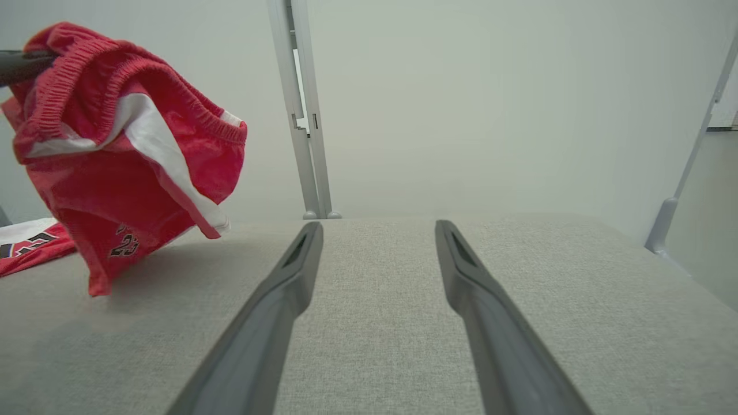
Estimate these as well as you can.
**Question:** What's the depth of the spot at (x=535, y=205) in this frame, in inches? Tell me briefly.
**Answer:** Measured from the camera, the spot at (x=535, y=205) is 29.5 in away.

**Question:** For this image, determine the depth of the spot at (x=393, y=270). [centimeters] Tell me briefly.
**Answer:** Measured from the camera, the spot at (x=393, y=270) is 33.0 cm away.

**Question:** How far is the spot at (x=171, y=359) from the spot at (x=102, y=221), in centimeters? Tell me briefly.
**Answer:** Measured in 3D, the distance from the spot at (x=171, y=359) to the spot at (x=102, y=221) is 15.1 cm.

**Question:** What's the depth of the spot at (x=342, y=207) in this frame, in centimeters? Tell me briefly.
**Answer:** The distance from the camera to the spot at (x=342, y=207) is 77.9 cm.

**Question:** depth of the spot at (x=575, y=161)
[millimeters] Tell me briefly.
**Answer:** The spot at (x=575, y=161) appears at a camera distance of 700 mm.

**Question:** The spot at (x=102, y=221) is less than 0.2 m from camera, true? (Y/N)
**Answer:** N

